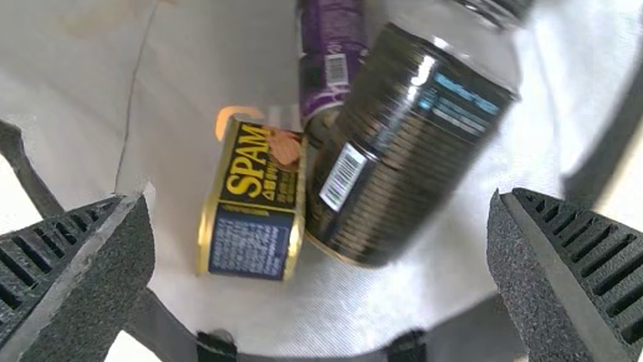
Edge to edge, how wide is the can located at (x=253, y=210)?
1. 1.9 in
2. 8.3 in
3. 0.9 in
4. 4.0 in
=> 1.
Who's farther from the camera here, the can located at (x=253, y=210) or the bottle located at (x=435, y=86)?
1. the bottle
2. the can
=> 2.
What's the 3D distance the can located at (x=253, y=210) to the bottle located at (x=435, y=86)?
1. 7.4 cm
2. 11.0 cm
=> 2.
